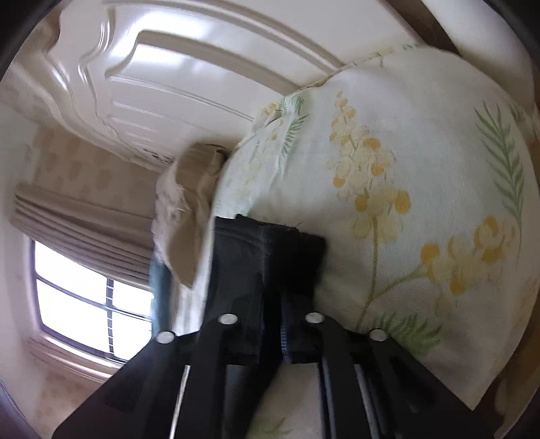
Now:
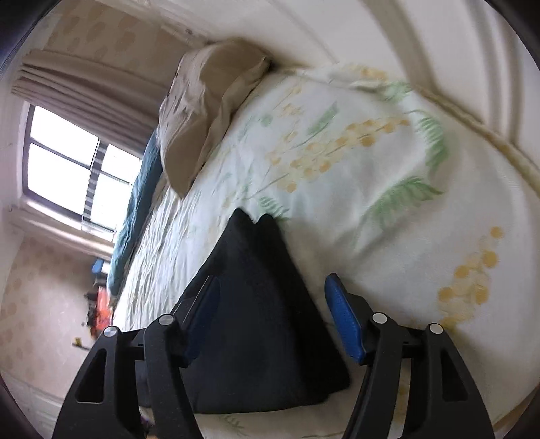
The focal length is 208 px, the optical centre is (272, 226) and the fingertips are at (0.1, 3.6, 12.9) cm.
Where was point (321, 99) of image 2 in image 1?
[252, 145]
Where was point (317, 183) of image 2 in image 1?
[258, 177]
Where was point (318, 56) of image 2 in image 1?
[243, 123]
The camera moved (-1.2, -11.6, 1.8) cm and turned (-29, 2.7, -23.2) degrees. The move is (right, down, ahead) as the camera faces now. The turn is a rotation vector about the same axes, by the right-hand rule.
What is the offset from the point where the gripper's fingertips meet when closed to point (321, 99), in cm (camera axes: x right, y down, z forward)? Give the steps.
Same point in image 1: (252, 145)
Lens distortion: too large to triangulate
Depth ≈ 16.5 cm
Right of the camera ≈ 4.6 cm
Down from the camera ≈ -12.0 cm
From the fingertips = (right, down, depth) − fingertips = (4.6, -12.0, 16.5) − (0.1, 3.6, 12.9) = (4.5, -15.6, 3.6) cm
Between the fingers? no
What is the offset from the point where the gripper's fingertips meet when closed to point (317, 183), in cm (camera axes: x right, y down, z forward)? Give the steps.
Same point in image 1: (258, 177)
Lens distortion: small
With the camera's turn undone = (258, 177) rotated by (29, -2.7, 23.2) degrees = (295, 36)
Shift in y = 36 − 183 = -147 px
Pixels from centre = 36 − 226 = -190 px
Depth = (focal length × move down − pixels from centre × move ahead) ÷ shift = (208 × (-11.6) − (-190) × 1.8) ÷ (-147) = (-2412.8 − (-342)) ÷ (-147) = -2070.8 ÷ (-147) = 14.1 cm
Right of the camera ≈ 3.1 cm
Down from the camera ≈ -3.1 cm
From the fingertips = (right, down, depth) − fingertips = (3.1, -3.1, 14.1) − (0.1, 3.6, 12.9) = (3.0, -6.7, 1.2) cm
Between the fingers? no
